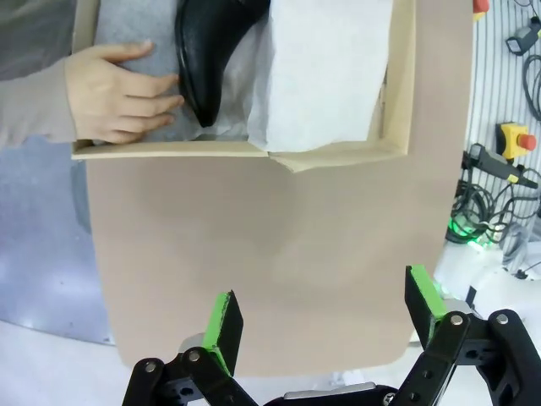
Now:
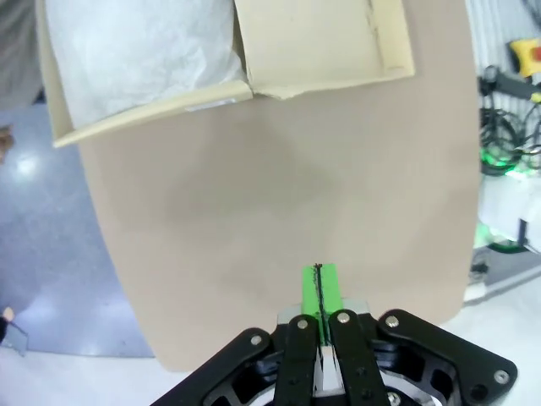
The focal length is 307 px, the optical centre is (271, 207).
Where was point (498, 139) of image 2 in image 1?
[467, 210]
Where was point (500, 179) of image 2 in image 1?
[461, 247]
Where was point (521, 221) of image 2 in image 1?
[470, 288]
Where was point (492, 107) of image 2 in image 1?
[469, 181]
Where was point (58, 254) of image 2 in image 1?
[23, 223]
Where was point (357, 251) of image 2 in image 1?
[320, 293]
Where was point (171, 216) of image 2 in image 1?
[159, 234]
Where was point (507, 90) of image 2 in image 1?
[487, 169]
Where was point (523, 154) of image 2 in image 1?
[487, 229]
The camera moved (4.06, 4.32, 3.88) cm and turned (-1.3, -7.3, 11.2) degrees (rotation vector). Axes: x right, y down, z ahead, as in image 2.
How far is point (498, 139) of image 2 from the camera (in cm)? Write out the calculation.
Match in image 1: (467, 210)
Lens distortion: too large to triangulate
Depth by eye ≈ 50.8 cm
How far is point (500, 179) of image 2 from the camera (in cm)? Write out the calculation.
Match in image 1: (461, 247)
Lens distortion: too large to triangulate
Depth by eye ≈ 51.4 cm
